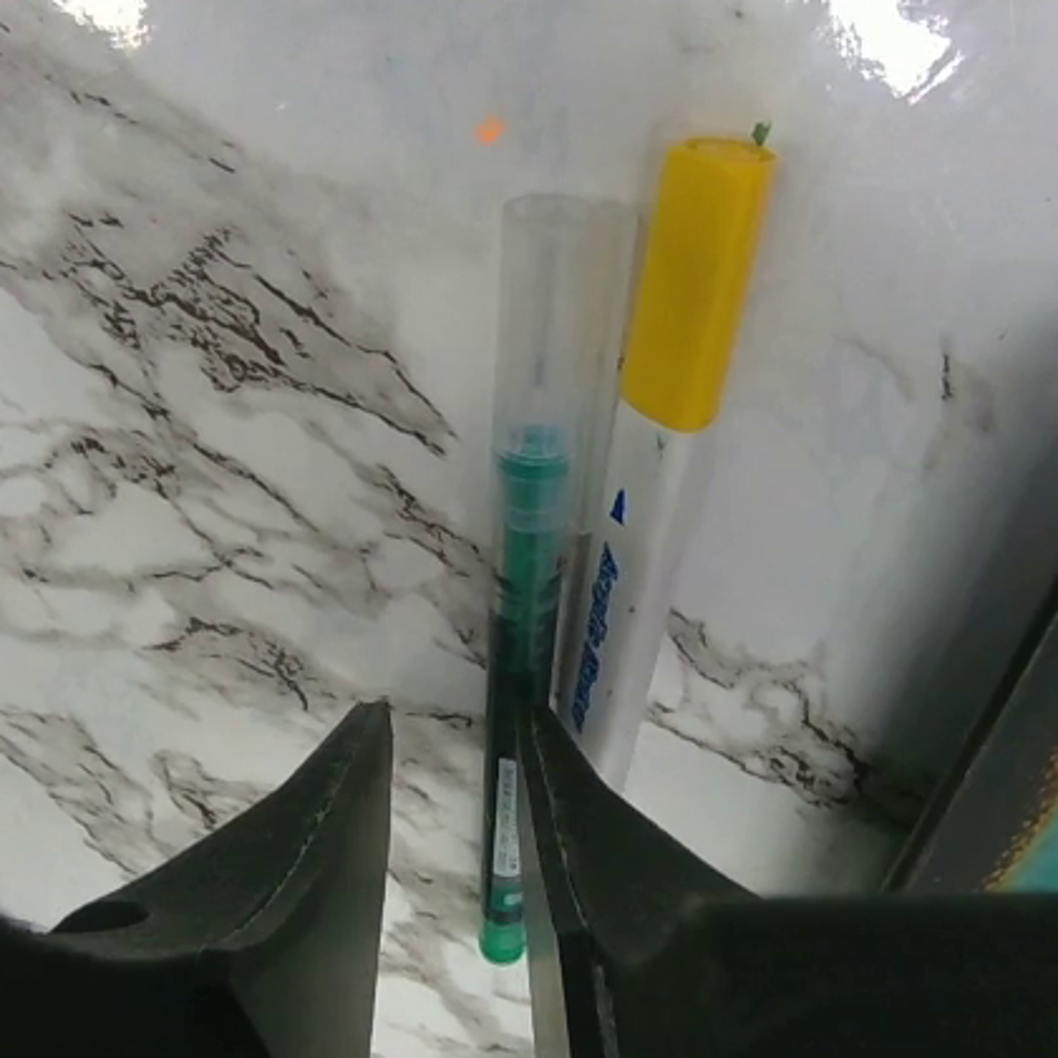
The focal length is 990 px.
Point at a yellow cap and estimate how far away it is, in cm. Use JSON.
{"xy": [714, 180], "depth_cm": 10.4}
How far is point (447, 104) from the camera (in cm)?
10.7
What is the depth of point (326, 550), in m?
0.143
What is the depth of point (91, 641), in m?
0.155
